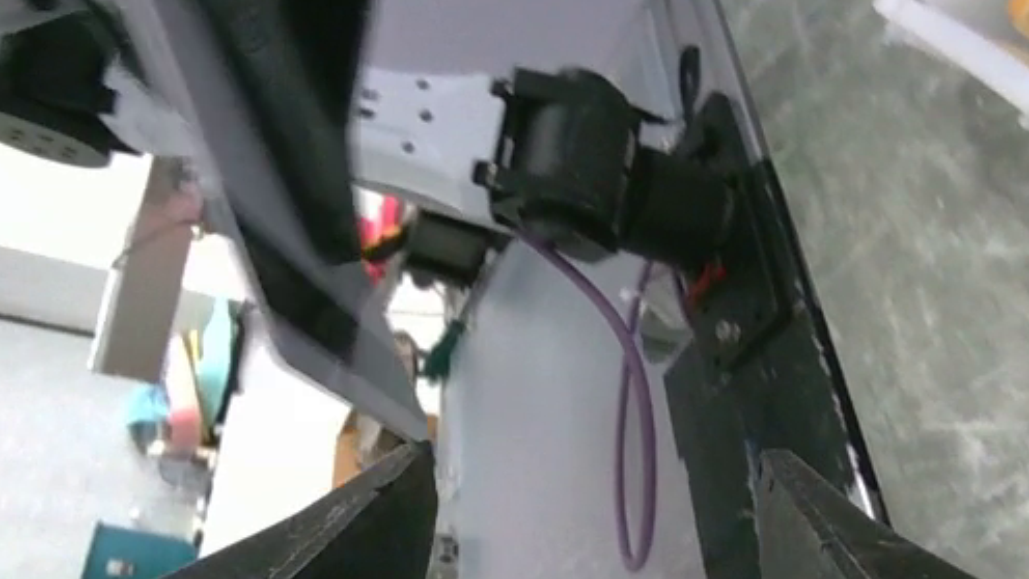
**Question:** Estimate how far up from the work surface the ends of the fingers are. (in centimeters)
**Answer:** 20.3 cm.

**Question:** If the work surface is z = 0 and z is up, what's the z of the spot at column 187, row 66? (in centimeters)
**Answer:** 27.6 cm.

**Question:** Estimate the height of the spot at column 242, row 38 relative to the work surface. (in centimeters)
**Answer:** 27.0 cm.

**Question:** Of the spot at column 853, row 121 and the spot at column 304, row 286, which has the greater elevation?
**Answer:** The spot at column 304, row 286.

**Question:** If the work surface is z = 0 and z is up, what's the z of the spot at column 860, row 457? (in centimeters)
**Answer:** 0.0 cm.

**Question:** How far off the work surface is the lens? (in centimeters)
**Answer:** 26.5 cm.

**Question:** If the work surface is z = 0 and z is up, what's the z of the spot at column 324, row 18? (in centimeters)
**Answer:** 26.0 cm.

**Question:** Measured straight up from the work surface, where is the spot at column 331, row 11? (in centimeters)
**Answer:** 25.9 cm.

